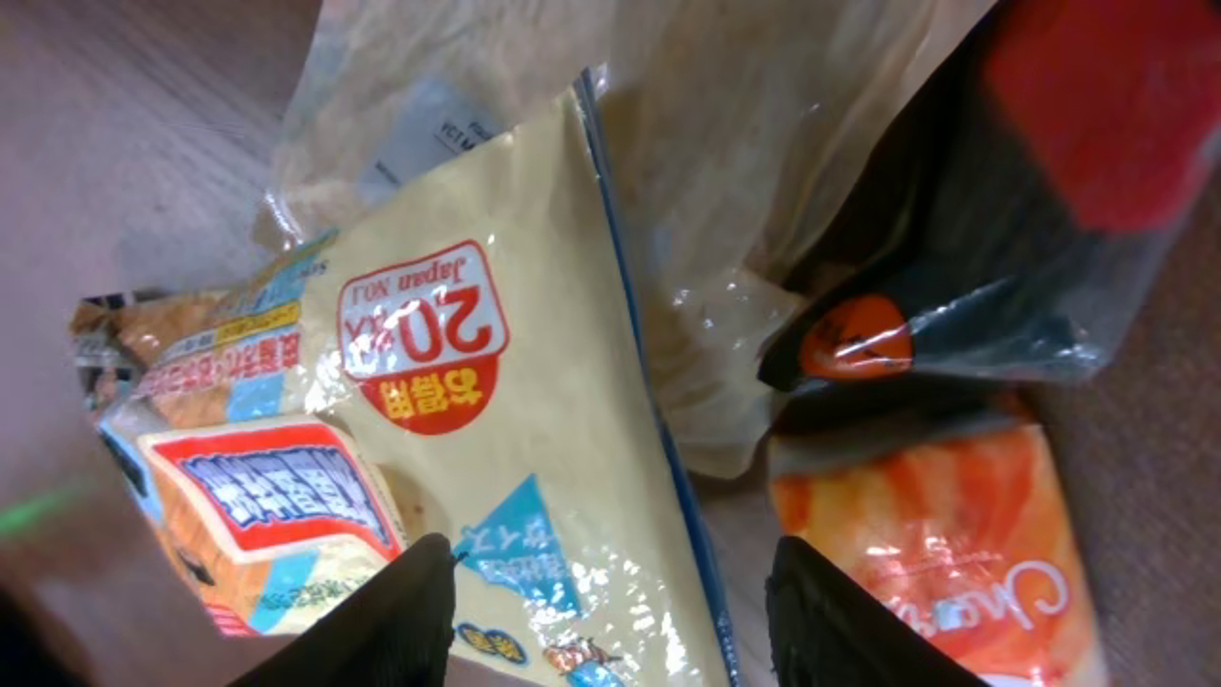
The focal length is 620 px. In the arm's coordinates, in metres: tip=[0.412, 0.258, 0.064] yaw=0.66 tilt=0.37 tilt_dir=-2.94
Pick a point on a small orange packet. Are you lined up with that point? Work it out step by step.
Small orange packet: at (935, 521)
Where the gripper would land: (644, 498)
Offset right in the image ≈ 0.052 m
Offset up in the image ≈ -0.006 m
Image right, in the arm's axes = (cos(yaw), sin(yaw)) = (cos(0.66), sin(0.66)) = (0.790, 0.613)
Image up, in the arm's axes = (-sin(yaw), cos(yaw)) = (-0.613, 0.790)
Move = offset right × image right + offset up × image up = 0.052 × (0.790, 0.613) + (-0.006) × (-0.613, 0.790) = (0.045, 0.027) m
Target = tip + move = (0.412, 0.258) + (0.045, 0.027) = (0.457, 0.285) m
Distance to move = √(0.045² + 0.027²) = 0.052 m
Lined up (within 0.02 m)? 0.052 ≥ 0.02, so no
